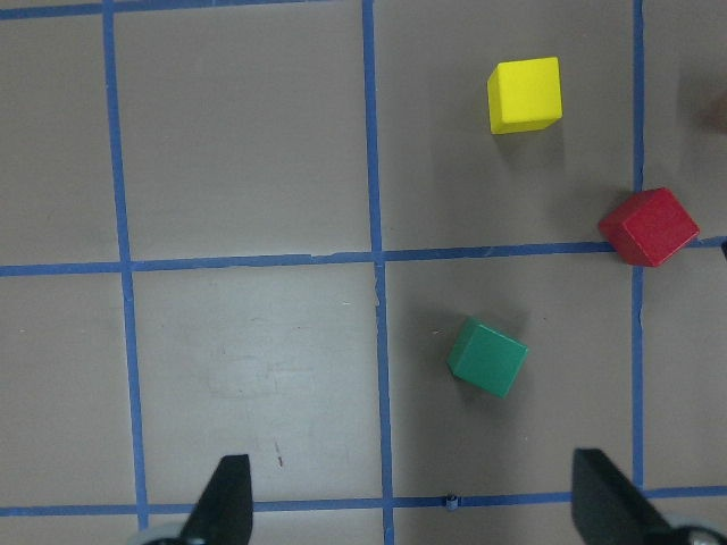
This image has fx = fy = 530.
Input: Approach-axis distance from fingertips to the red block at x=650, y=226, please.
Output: That'd be 0.288m.
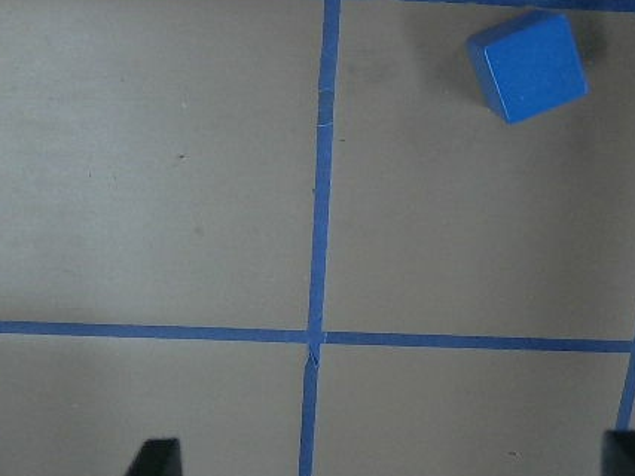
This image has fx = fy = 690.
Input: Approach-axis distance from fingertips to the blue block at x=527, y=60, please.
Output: That'd be 0.241m.
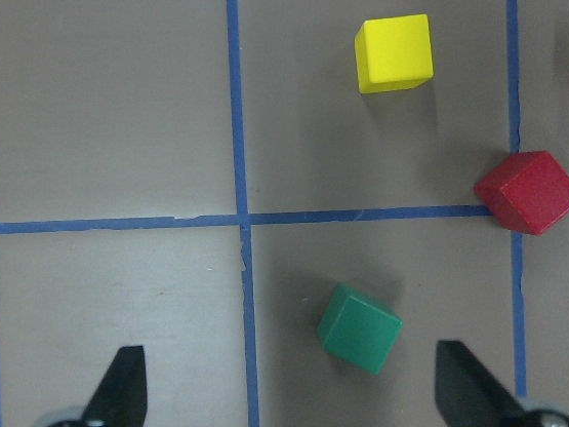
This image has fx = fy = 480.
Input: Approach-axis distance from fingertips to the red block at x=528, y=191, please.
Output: That'd be 0.215m.
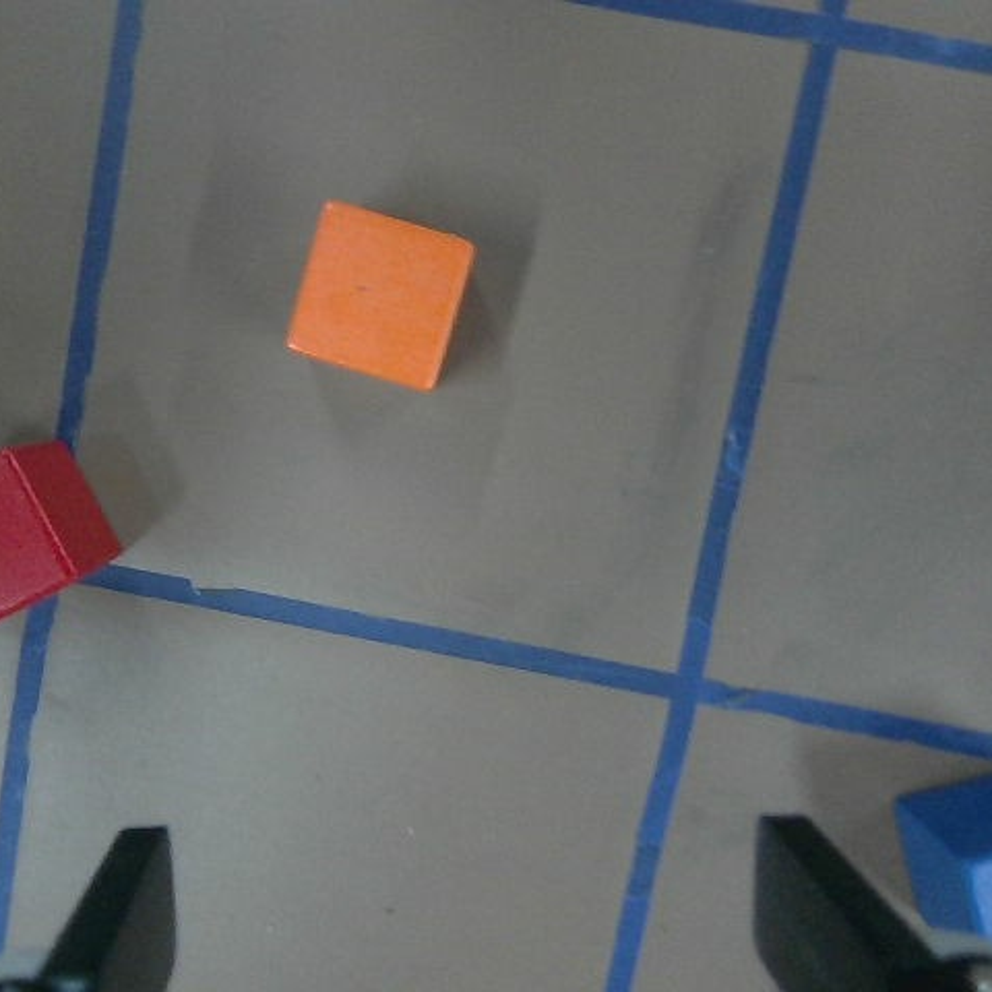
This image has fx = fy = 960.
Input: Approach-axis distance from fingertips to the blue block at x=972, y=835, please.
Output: That'd be 0.156m.
